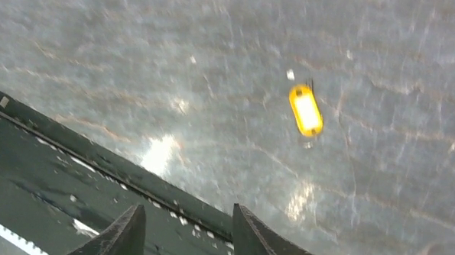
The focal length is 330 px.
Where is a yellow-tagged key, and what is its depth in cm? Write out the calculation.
Position in the image: (300, 95)
Opposite edges: (298, 85), (314, 135)
Size in the image = sqrt((314 - 298)**2 + (135 - 85)**2) = 52 px
Real size ~ 5.0 cm
Depth = focal length * real size / size in the image = 330 * 5.0 / 52 = 31.7 cm
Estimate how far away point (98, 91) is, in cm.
36.0
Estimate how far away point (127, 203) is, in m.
0.358
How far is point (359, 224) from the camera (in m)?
0.310
